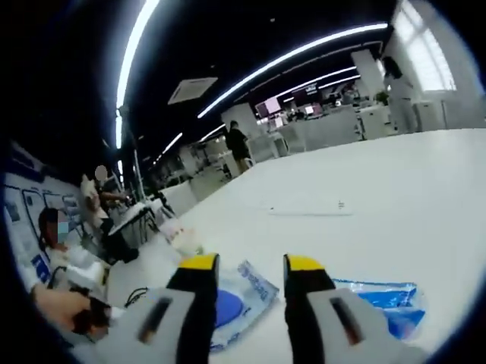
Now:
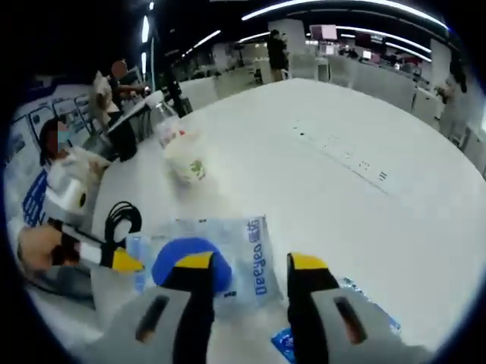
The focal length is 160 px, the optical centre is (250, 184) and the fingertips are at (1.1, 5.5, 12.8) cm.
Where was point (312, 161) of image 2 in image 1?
[286, 222]
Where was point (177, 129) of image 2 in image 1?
[178, 227]
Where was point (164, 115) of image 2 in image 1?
[164, 217]
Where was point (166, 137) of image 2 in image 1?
[171, 234]
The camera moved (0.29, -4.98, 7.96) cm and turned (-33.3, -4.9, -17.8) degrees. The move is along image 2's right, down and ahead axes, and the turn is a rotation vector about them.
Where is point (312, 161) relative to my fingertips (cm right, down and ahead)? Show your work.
Same point in image 1: (286, 222)
Lens distortion: too large to triangulate
Depth ~ 27.3 cm
Right of the camera ~ 11.4 cm
Down from the camera ~ -4.3 cm
From the fingertips = (right, down, depth) - fingertips = (11.4, -4.3, 27.3) - (1.1, 5.5, 12.8) = (10.3, -9.8, 14.5) cm
Would closing now pinch that exact spot? no
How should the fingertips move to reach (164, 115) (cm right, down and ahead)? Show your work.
Same point in image 1: (164, 217)
Lens distortion: too large to triangulate
Depth ~ 23.4 cm
Right of the camera ~ -15.2 cm
Down from the camera ~ -12.3 cm
From the fingertips = (right, down, depth) - fingertips = (-15.2, -12.3, 23.4) - (1.1, 5.5, 12.8) = (-16.3, -17.8, 10.6) cm
Would closing now pinch that exact spot? no
